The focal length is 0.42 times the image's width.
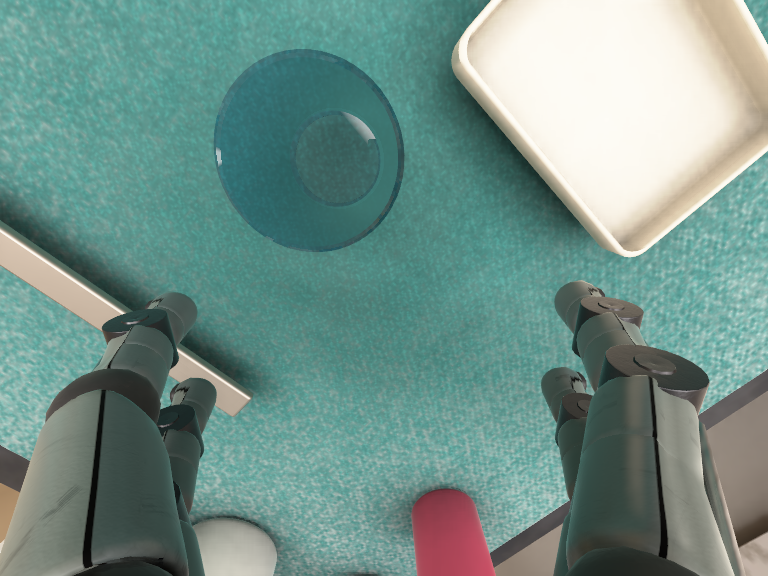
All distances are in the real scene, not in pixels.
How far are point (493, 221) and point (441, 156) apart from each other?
47 millimetres

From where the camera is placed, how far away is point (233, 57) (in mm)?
167

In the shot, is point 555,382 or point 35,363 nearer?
point 555,382

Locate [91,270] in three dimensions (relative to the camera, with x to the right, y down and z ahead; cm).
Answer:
(-17.2, -1.0, 20.3)

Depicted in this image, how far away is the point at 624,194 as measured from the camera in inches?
6.80

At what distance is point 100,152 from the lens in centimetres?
18.1

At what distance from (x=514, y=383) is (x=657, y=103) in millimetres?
173

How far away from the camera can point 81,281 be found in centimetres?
18.1

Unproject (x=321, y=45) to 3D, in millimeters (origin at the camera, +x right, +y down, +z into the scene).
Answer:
(-30, -117, 166)

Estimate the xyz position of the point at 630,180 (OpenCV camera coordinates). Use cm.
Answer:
(12.2, -5.3, 17.0)

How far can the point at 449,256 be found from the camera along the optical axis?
0.669 ft

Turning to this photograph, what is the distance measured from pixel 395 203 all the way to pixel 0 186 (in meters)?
0.214

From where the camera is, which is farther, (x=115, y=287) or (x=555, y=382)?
(x=115, y=287)

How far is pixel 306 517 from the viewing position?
10.88 inches

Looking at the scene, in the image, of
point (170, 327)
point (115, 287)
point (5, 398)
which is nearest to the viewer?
point (170, 327)

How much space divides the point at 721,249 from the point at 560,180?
5.35 inches

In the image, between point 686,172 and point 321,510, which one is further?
point 321,510

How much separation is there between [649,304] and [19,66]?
0.368m

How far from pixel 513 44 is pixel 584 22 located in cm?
3.1

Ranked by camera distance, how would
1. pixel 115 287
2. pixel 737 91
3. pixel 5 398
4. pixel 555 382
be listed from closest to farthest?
pixel 555 382 → pixel 737 91 → pixel 115 287 → pixel 5 398

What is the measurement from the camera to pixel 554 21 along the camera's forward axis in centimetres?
14.7

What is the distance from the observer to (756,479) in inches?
15.74

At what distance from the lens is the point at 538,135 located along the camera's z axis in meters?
0.163
